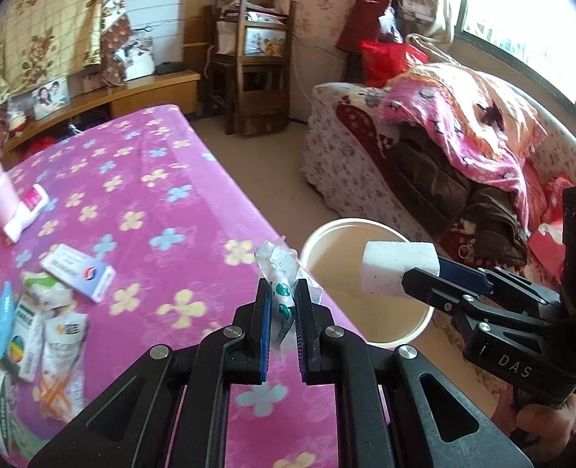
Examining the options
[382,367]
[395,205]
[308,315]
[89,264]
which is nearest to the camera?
[382,367]

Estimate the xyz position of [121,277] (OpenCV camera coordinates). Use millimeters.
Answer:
(-195, 52, 227)

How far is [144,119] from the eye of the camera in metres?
0.51

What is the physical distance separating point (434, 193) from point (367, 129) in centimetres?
28.8

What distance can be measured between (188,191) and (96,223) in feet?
0.51

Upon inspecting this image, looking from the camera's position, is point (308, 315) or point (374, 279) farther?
point (374, 279)

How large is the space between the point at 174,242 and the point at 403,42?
141.6cm

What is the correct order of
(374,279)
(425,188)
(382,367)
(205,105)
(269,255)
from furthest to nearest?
(205,105) → (425,188) → (374,279) → (269,255) → (382,367)

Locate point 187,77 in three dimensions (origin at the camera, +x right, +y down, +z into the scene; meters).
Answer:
(-0.571, -0.897, 1.067)

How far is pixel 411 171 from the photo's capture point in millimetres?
555

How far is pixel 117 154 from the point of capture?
1.285 feet

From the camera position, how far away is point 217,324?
21.7 centimetres

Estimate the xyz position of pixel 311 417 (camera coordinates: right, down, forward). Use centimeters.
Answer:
(2.2, 16.5, 16.8)

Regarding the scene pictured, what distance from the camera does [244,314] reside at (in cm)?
9.3

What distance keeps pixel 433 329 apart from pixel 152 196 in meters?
0.93

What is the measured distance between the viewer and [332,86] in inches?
29.79

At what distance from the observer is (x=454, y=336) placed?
64.6 cm

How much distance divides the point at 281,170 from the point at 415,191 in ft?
2.48

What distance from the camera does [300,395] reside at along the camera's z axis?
0.596 ft

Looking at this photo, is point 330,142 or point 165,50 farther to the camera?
point 165,50

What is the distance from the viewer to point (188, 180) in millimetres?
359

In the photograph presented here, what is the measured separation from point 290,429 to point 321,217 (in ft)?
2.89

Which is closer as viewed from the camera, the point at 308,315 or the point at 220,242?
the point at 308,315
